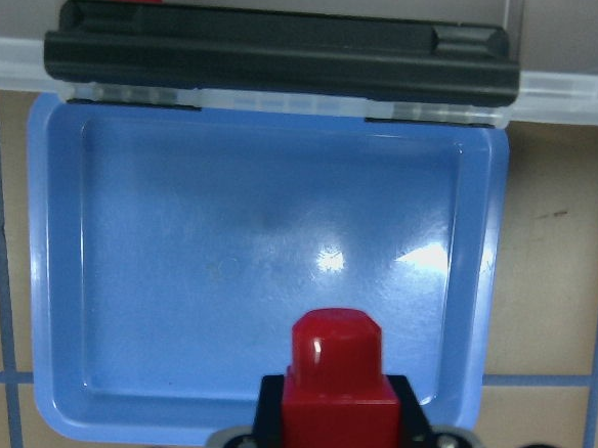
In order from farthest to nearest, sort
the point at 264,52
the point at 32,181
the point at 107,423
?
the point at 107,423 > the point at 32,181 > the point at 264,52

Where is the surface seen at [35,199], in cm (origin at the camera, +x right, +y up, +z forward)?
(-18.6, 1.7, 33.6)

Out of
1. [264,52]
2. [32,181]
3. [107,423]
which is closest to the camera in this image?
[264,52]

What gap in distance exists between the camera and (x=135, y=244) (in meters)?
0.36

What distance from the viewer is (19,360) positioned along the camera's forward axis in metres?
0.37

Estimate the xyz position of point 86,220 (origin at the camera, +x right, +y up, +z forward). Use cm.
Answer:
(-16.0, 0.3, 35.8)

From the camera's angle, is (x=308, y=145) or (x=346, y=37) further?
(x=308, y=145)

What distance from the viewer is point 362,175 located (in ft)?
1.18

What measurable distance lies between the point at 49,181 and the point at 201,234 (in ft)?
0.36

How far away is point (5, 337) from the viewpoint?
0.37 m

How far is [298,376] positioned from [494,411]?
0.32 metres

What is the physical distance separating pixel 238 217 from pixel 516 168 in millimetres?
216

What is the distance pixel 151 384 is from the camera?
37.7 cm

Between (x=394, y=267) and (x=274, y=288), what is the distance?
95mm

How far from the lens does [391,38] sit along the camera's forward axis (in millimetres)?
185

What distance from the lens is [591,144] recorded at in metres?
0.36

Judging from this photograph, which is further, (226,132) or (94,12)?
(226,132)

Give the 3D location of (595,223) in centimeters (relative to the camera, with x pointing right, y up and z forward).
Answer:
(23.2, 0.0, 36.8)

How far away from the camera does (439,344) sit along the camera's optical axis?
378 millimetres

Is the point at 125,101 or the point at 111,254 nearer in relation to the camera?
the point at 125,101

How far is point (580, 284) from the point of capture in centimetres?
37.4

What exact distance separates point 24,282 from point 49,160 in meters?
0.10

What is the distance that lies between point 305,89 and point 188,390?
0.28 metres
